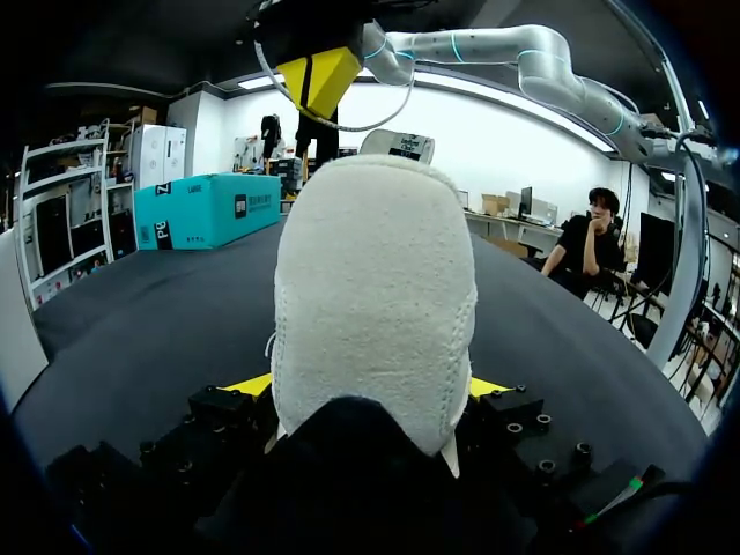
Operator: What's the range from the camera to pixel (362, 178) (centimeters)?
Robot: The camera is 6.3 centimeters from pixel (362, 178).
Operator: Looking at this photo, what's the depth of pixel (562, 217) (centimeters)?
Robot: It's roughly 288.5 centimeters from the lens.
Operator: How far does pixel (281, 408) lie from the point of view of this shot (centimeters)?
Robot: It's about 6.9 centimeters away.
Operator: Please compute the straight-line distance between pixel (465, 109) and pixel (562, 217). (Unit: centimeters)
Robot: approx 225.3 centimeters
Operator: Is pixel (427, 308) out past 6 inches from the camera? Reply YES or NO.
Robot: NO
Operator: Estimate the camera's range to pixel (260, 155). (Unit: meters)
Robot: 2.957 meters from the camera.
